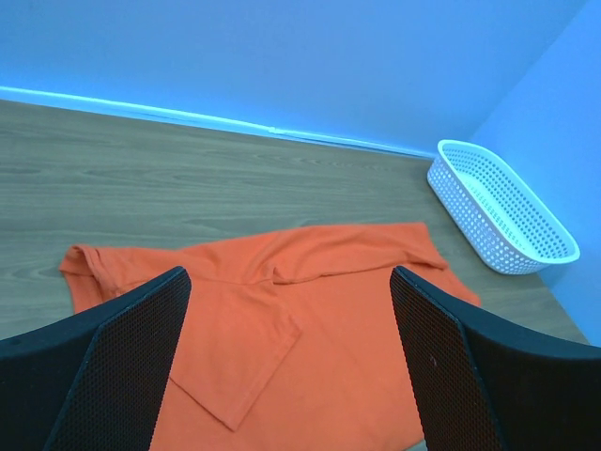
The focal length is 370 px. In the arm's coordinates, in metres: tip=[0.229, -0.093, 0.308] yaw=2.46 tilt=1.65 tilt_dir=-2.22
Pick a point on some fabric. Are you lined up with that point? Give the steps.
Fabric: at (288, 364)
Where the gripper would land if lowered vertically: (184, 449)
Gap right in the picture ≈ 0.104 m
Gap up in the picture ≈ 0.102 m
Picture right, in the arm's axes = (cos(yaw), sin(yaw)) = (cos(2.46), sin(2.46)) = (-0.777, 0.630)
Picture up, in the arm's axes = (-sin(yaw), cos(yaw)) = (-0.630, -0.777)
Move = gap right × picture right + gap up × picture up = 0.104 × (-0.777, 0.630) + 0.102 × (-0.630, -0.777) = (-0.145, -0.014) m
New position = tip + move = (0.229, -0.093) + (-0.145, -0.014) = (0.084, -0.107) m
Length of the move = √((-0.145)² + (-0.014)²) = 0.146 m
Lined up (within 0.02 m)? 0.146 ≥ 0.02, so no
